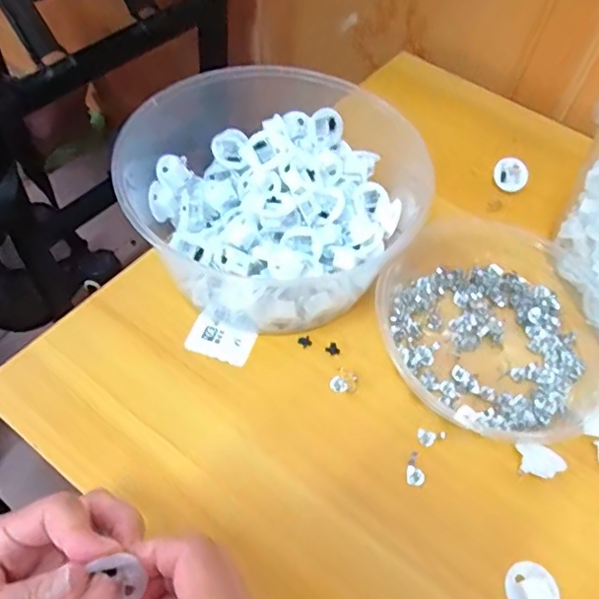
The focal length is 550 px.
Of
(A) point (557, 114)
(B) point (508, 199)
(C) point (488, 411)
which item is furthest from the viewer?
(A) point (557, 114)

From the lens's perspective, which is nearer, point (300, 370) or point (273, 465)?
point (273, 465)

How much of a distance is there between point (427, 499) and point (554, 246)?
10.29 inches

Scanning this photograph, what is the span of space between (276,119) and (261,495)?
312mm

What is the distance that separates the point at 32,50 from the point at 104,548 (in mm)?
622

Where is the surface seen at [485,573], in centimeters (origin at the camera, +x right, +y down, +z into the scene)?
(11.9, 17.5, 34.9)

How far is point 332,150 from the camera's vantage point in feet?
1.567

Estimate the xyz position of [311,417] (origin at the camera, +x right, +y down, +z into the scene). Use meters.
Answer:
(0.009, 0.084, 0.389)

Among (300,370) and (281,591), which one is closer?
(281,591)

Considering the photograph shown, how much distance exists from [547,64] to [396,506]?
0.515m

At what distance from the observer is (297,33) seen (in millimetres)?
835

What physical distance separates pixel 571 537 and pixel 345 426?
164 millimetres

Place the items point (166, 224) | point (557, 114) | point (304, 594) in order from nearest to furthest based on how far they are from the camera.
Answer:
1. point (304, 594)
2. point (166, 224)
3. point (557, 114)

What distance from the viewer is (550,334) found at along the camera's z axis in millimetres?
443

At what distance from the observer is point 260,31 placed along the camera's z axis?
817 mm

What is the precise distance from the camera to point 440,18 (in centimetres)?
66.4

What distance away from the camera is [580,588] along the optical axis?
0.344 m

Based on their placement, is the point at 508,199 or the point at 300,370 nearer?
the point at 300,370

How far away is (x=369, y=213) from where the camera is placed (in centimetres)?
45.1

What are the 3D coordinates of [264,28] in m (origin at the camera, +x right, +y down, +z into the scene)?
(-0.052, -0.405, 0.816)

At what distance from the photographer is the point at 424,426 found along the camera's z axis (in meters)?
0.394

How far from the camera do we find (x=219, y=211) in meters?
0.455

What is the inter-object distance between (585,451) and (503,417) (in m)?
0.059
